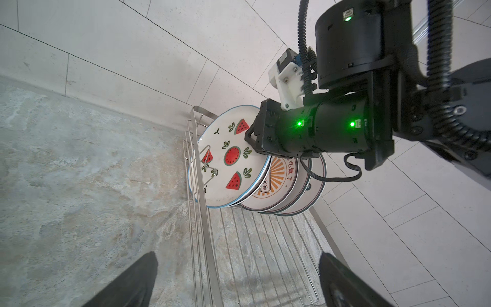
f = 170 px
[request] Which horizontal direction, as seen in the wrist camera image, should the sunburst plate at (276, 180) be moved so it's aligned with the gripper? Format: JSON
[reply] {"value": "left"}
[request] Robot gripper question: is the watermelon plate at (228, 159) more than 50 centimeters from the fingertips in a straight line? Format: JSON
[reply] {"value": false}
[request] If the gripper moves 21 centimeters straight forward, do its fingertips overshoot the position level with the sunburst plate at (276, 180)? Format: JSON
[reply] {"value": false}
